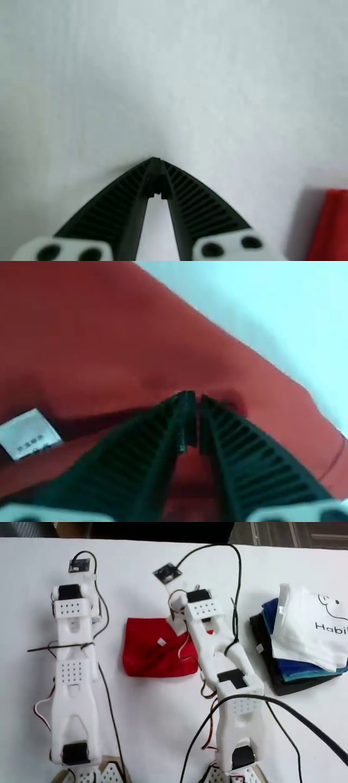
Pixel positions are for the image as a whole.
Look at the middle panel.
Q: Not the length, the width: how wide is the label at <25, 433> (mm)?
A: 18 mm
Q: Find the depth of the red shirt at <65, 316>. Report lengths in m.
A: 0.131 m
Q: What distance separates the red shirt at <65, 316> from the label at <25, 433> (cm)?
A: 4.4 cm
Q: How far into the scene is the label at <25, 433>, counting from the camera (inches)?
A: 5.3 in
